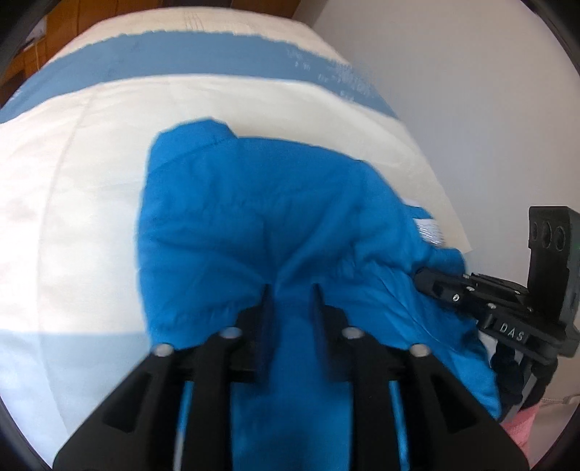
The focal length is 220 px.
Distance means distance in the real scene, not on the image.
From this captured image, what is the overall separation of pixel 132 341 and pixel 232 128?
0.217 m

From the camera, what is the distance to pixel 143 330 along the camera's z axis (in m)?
0.116

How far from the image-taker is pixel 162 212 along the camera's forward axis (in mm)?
115

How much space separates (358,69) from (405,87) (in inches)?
7.61

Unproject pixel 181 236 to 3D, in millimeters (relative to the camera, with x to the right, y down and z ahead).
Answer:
(-61, -1, 114)

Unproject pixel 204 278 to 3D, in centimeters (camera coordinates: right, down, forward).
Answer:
(-4.4, 2.0, 10.7)

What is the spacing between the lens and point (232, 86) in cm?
24.6

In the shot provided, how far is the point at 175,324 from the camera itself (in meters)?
0.090

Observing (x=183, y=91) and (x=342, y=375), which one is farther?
(x=183, y=91)

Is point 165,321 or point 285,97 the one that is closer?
point 165,321

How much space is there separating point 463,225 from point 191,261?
1.669ft

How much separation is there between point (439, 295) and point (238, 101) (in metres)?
0.296

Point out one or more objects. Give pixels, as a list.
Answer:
- bed [73, 199]
- bright blue padded jacket [253, 217]
- pale wall [471, 108]

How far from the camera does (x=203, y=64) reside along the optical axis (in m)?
0.253

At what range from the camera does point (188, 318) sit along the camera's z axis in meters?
0.093

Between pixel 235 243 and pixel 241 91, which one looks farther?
pixel 241 91

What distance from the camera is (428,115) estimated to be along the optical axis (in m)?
0.392

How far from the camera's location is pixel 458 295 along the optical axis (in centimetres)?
12.5
